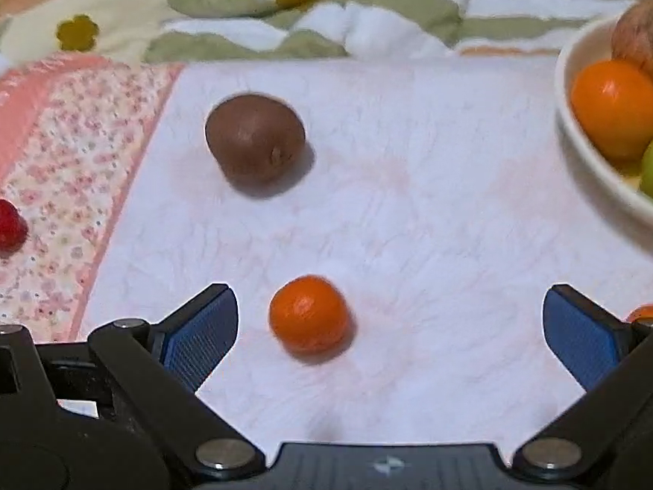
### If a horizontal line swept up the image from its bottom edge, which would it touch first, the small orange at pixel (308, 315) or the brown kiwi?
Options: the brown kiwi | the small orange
the small orange

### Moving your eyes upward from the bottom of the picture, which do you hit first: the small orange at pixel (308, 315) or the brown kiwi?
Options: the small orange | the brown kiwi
the small orange

